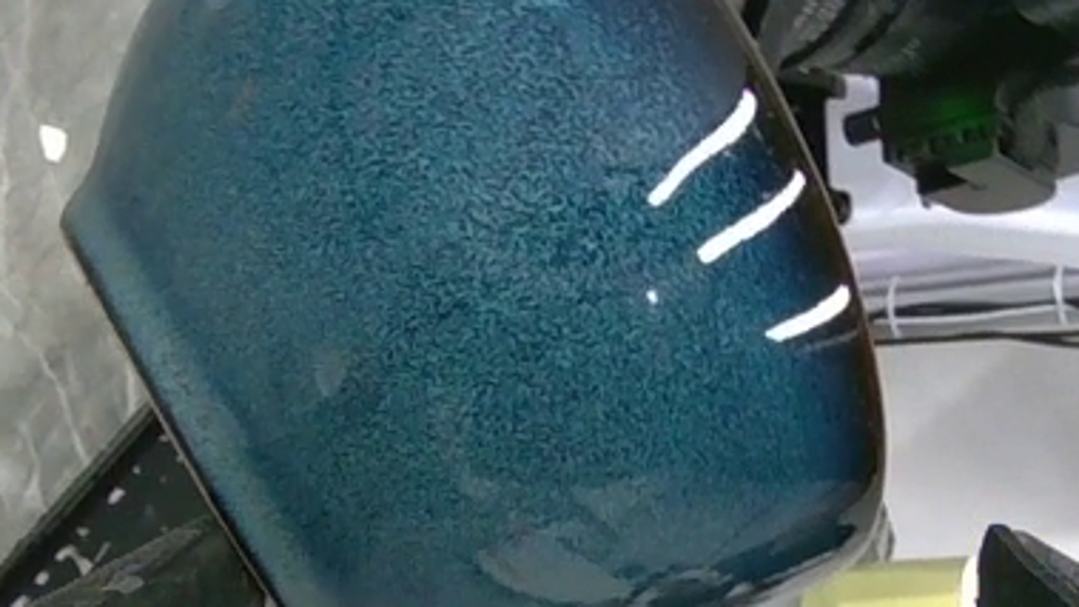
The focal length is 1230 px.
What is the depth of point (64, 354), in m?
0.334
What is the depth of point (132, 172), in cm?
12.8
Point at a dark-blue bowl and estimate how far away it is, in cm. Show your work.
Position in the image: (456, 232)
Endpoints: (162, 418), (776, 91)
Size in pixels = √((776 - 162)² + (418 - 91)²) = 696 px
True size ≈ 7.3 cm
Distance = focal length · true size / size in pixels = 1230 · 7.3 / 696 = 12.9 cm
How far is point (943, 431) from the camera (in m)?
1.104
